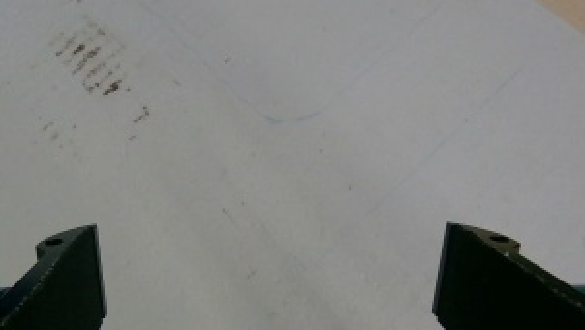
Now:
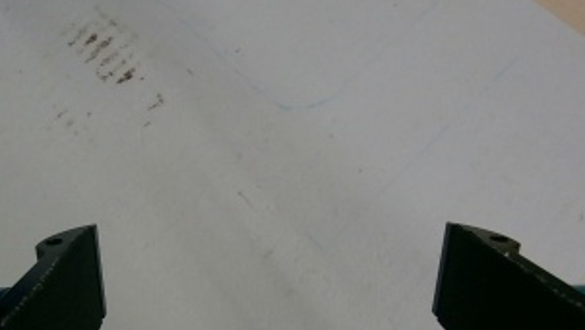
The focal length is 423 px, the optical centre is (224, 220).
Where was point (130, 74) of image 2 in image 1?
[117, 86]
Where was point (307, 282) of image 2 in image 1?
[290, 304]
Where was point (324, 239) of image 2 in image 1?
[310, 260]
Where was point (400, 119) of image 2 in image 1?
[393, 133]
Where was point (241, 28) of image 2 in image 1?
[230, 36]
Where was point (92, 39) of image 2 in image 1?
[79, 49]
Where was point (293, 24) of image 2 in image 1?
[285, 32]
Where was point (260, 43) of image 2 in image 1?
[250, 53]
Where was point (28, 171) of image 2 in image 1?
[12, 185]
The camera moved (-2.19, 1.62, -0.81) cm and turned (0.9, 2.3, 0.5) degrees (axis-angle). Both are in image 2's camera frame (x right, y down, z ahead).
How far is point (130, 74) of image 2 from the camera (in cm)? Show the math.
Match in image 1: (117, 86)
Lens distortion: small
Corrected for the turn = (117, 86) rotated by (-0.9, -2.3, -0.5) degrees = (98, 93)
Parallax in x = 98 - 130 = -32 px
Pixels from centre = 98 - 224 = -126 px
Depth = (focal length × move right - pixels from centre × move ahead) / parallax = (423 × (-2.19) - (-126) × (-0.81)) / (-32) = (-926.37 - 102.06) / (-32) = -1028.43 / (-32) = 32.1 cm
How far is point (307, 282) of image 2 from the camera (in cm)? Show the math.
Match in image 1: (290, 304)
Lens distortion: small
Corrected for the turn = (290, 304) rotated by (-0.9, -2.3, -0.5) degrees = (274, 310)
Parallax in x = 274 - 307 = -33 px
Pixels from centre = 274 - 224 = 50 px
Depth = (focal length × move right - pixels from centre × move ahead) / parallax = (423 × (-2.19) - 50 × (-0.81)) / (-33) = (-926.37 - (-40.5)) / (-33) = -885.87 / (-33) = 26.8 cm
